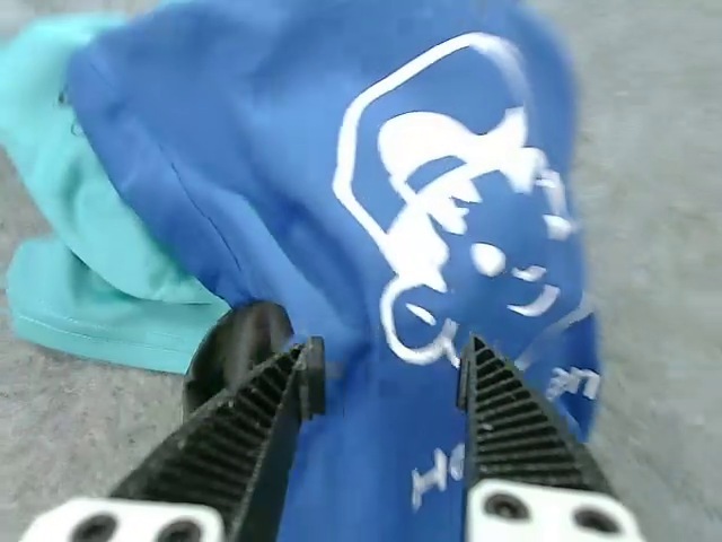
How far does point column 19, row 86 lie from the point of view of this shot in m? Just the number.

0.227

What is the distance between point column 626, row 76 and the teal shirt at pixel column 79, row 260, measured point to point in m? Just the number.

0.290

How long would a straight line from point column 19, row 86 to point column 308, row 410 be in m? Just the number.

0.206

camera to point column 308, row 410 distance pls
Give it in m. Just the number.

0.122

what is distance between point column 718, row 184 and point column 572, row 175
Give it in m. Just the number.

0.083

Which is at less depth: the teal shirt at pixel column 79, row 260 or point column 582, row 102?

teal shirt at pixel column 79, row 260

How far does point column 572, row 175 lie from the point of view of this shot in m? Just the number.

0.267

